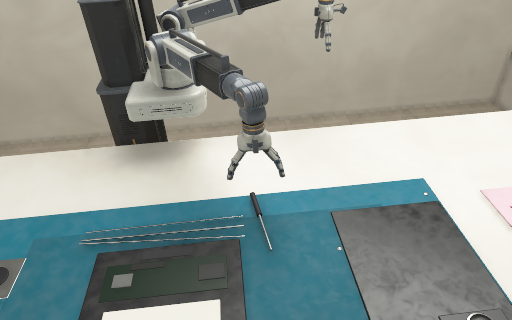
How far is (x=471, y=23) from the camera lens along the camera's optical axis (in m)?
2.730

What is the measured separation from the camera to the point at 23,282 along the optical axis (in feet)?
3.345

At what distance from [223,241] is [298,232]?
0.713ft

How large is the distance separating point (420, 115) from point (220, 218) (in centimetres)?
236.5

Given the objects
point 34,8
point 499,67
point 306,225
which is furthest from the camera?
point 499,67

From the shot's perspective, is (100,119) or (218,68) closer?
(218,68)

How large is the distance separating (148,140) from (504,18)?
2.634 metres

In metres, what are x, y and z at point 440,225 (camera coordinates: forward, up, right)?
(1.108, -0.188, 0.529)

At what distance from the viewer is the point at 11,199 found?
1.314m

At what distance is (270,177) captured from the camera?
134.8 cm

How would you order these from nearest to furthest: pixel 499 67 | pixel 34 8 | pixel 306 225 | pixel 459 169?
1. pixel 306 225
2. pixel 459 169
3. pixel 34 8
4. pixel 499 67

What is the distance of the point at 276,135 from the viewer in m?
1.560

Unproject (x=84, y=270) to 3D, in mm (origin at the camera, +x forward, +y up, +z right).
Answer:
(1042, -298, -462)

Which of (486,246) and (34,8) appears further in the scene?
(34,8)

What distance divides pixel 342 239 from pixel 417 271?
205mm

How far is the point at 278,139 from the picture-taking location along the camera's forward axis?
5.041ft

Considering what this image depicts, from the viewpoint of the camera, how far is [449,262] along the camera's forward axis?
100.4 centimetres

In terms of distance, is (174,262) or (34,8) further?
(34,8)

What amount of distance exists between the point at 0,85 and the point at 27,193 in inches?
69.19

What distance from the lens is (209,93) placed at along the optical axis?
285.0cm

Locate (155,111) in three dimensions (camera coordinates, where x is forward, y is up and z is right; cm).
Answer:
(137.1, 17.2, -35.6)

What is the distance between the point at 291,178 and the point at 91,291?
70.2cm

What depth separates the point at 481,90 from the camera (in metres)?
3.067
